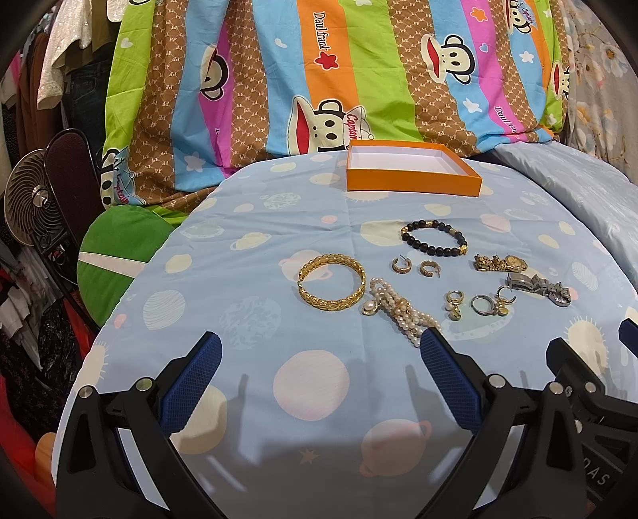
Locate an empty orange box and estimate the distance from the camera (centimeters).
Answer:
(413, 182), 31.5 centimeters

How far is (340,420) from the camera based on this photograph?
117mm

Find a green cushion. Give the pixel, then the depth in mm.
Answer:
(116, 248), 377 mm

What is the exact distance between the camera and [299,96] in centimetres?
50.6

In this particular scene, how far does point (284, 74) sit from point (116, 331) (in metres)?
0.64

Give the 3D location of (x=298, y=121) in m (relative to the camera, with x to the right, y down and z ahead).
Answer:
(-0.050, -0.344, 0.545)

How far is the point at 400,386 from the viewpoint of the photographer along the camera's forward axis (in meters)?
0.13

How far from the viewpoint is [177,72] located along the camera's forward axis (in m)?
0.38

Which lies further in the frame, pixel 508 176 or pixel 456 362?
pixel 508 176

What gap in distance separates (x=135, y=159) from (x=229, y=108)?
0.30 m

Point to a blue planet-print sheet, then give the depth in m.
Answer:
(247, 224), 0.296 m

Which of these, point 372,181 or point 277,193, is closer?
point 372,181

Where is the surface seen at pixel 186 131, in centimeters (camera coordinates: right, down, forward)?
(-33.9, -32.5, 49.8)

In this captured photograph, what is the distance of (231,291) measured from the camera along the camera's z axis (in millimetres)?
206

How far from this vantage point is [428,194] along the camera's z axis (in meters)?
0.32

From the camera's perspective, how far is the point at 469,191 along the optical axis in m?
0.30

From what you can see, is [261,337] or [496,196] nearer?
[261,337]

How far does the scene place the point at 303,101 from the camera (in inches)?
20.04

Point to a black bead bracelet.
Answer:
(434,238)

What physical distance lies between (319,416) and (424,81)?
78.0 centimetres

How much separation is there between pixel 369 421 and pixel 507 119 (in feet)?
2.87

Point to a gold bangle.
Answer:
(332,284)

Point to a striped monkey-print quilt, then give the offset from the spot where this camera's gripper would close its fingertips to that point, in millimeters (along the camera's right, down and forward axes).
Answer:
(359, 80), offset (108, -511, 391)
